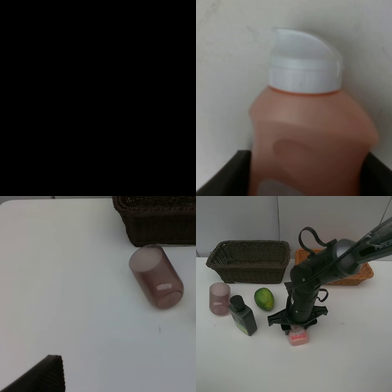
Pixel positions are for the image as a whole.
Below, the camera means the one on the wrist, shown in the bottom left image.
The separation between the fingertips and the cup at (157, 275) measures 294 mm.
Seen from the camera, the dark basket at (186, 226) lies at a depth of 485 mm.
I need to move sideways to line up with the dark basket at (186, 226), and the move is 91 mm to the right.
